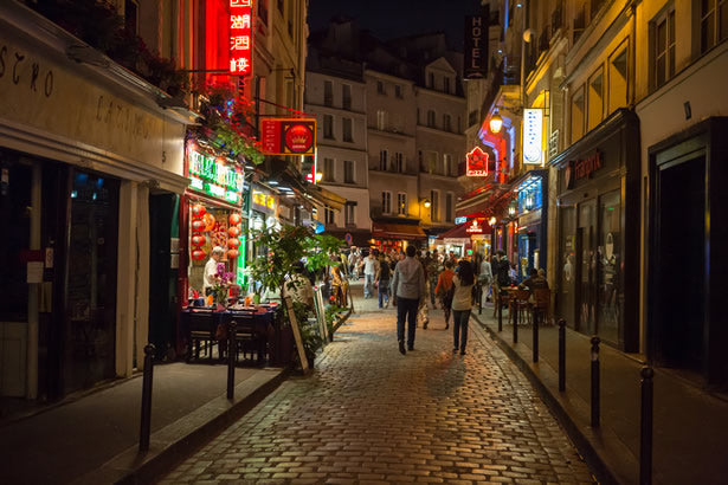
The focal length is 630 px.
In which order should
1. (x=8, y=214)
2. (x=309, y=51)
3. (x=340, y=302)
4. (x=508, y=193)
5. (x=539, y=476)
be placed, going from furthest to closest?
(x=309, y=51) > (x=508, y=193) > (x=340, y=302) > (x=8, y=214) > (x=539, y=476)

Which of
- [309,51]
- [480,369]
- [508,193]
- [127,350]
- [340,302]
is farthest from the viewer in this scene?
[309,51]

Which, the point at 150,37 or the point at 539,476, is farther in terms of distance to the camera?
the point at 150,37

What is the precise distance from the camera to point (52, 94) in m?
6.72

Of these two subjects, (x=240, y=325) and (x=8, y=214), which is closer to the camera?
(x=8, y=214)

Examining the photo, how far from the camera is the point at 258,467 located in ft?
17.6

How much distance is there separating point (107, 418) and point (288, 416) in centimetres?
192

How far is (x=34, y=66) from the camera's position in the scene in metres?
6.39

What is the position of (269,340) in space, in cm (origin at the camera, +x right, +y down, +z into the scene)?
(-146, 151, 967)

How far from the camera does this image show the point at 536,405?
791cm

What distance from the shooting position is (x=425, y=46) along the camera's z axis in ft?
180

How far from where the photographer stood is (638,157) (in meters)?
11.4

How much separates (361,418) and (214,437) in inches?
63.7

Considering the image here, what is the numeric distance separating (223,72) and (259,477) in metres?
8.34

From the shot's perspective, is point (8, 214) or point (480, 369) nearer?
point (8, 214)

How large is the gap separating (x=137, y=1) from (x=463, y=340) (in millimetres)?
7870

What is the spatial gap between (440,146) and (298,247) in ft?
144

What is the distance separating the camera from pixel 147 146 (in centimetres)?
909

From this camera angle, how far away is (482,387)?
8797 mm

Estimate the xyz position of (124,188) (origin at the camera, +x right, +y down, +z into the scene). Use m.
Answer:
(-3.32, -0.75, 8.71)

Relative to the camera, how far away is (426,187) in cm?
5150

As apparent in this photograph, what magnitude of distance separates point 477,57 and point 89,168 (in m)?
23.7

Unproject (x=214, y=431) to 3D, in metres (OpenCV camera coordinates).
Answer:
(-1.53, 1.94, 6.44)
